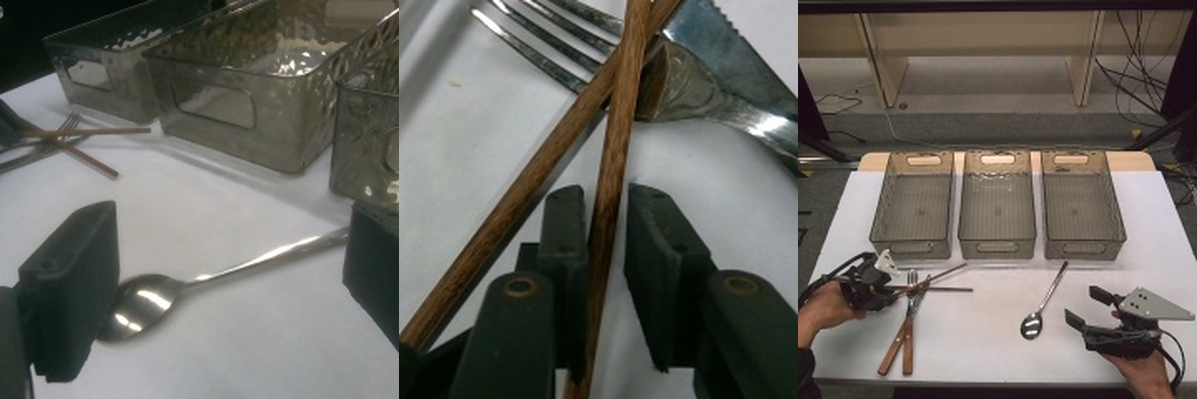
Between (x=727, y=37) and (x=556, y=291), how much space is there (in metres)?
0.082

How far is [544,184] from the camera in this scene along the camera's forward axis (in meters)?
0.114

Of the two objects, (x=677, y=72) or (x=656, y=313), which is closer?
(x=656, y=313)

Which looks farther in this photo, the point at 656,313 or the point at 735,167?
the point at 735,167

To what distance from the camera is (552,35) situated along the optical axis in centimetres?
11.3

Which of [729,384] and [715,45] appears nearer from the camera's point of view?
[729,384]

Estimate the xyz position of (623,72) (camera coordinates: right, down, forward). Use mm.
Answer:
(6, -33, 109)

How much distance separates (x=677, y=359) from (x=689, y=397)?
0.042m

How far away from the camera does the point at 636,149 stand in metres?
0.113

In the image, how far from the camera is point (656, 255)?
77 mm

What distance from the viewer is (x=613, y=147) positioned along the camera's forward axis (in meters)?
0.107

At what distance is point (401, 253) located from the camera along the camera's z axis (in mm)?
114

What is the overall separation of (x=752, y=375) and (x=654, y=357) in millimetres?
29

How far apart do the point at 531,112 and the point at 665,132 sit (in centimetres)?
3.7

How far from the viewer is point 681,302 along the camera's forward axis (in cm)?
7.3

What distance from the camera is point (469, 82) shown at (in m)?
0.115

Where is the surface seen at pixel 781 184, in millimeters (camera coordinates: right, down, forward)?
(47, -4, 111)

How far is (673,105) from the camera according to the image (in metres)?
0.110

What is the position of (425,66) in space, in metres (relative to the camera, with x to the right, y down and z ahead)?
(-0.050, -0.038, 0.115)

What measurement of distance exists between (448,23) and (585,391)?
0.108m
